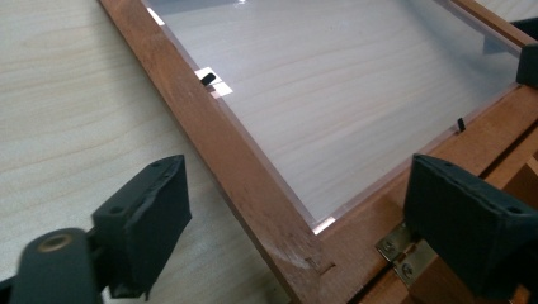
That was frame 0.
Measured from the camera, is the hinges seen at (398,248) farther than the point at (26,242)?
no

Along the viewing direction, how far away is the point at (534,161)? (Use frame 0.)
11.7 centimetres, roughly.

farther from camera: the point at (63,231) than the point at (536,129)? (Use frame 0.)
no

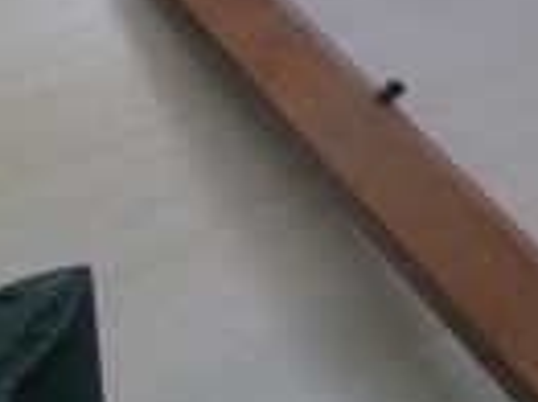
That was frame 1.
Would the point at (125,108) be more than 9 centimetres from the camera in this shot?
yes

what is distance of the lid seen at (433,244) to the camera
Roughly 15.7 centimetres from the viewpoint.

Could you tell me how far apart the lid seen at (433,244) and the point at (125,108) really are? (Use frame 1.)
About 8.7 centimetres apart.

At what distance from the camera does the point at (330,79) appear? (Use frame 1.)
Depth: 18.7 centimetres.

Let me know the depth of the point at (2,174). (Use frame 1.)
I'd estimate 19.9 centimetres.

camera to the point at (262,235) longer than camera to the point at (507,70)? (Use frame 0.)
no

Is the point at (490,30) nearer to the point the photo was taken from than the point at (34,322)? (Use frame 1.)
no

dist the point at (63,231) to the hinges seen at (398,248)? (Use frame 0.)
Around 8.9 centimetres, point to point.

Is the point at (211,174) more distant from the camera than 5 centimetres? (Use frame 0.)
yes

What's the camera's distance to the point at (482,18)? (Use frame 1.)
It's roughly 23.6 centimetres from the lens.

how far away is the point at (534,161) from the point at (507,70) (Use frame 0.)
20.6 centimetres or so.

